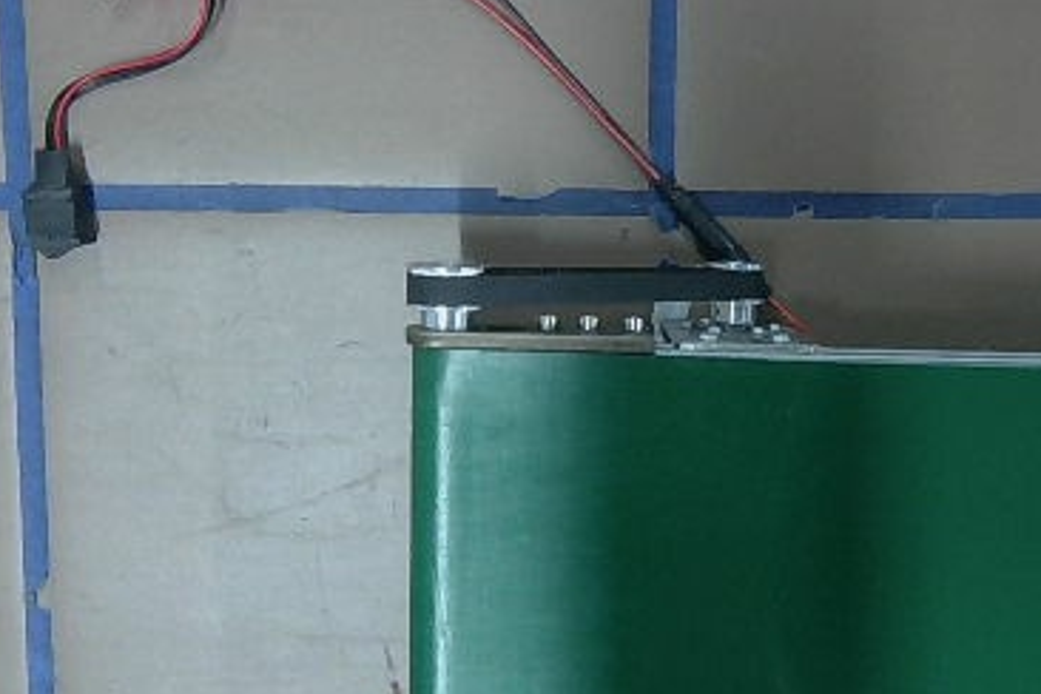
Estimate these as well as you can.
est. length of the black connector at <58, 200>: 4cm
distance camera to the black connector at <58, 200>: 47cm
